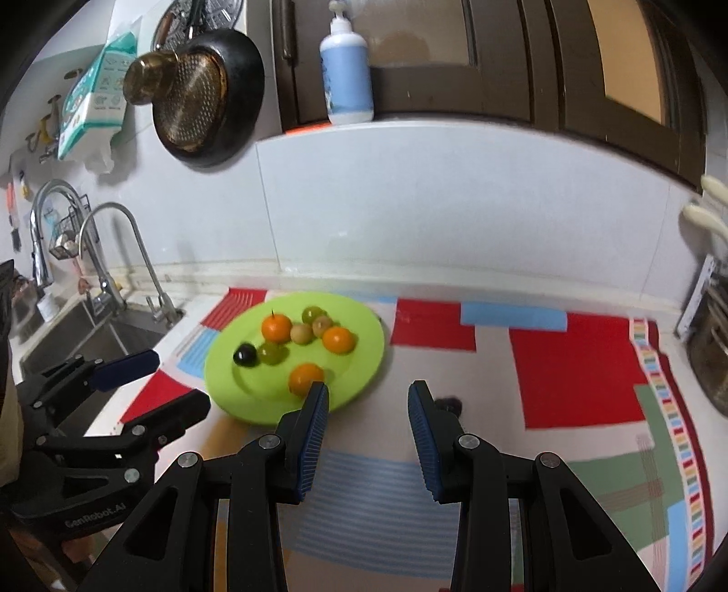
Query: How far is the dark pan near x=204, y=100 from where the picture was taken? Round it.
Result: Roughly 24 centimeters.
Query: Now find how far the dark pan near x=204, y=100 is from the lime-green plate near x=364, y=332. Round it.
Result: Roughly 38 centimeters.
Query: Which object lies further away from the lens, pixel x=194, y=387 or pixel x=147, y=239?
Result: Pixel x=147, y=239.
Query: Range to the lime-green plate near x=364, y=332? Round it.
Result: Roughly 33 centimeters.
Query: does the camera sit more than 60 centimeters from pixel x=598, y=367
Reply YES or NO.
Result: NO.
